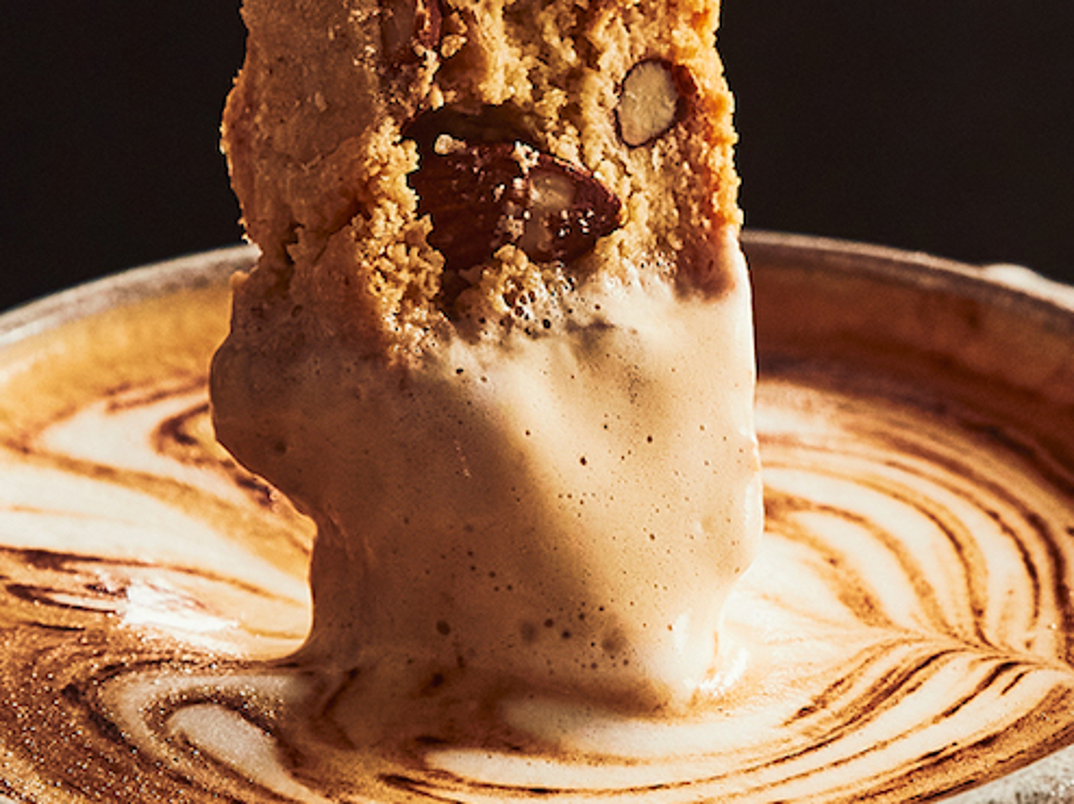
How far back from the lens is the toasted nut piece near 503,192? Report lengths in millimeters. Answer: Around 221 mm.
